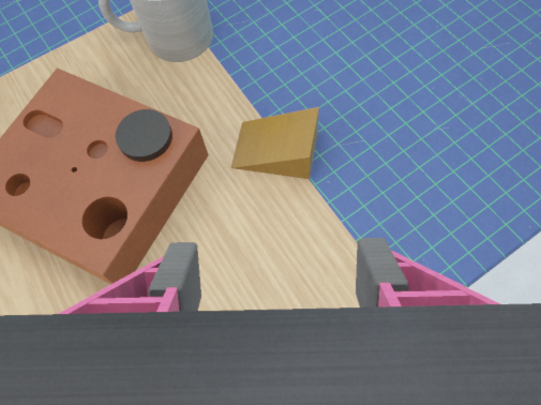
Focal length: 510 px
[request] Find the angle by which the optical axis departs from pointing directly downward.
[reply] 25 deg
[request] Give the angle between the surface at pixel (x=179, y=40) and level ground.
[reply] 89 deg
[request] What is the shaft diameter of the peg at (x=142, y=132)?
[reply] 2 inches
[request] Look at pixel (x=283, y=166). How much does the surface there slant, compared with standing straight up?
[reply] 1 deg
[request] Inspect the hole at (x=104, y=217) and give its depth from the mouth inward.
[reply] 2 inches
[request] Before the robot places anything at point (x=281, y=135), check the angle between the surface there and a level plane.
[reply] 29 deg
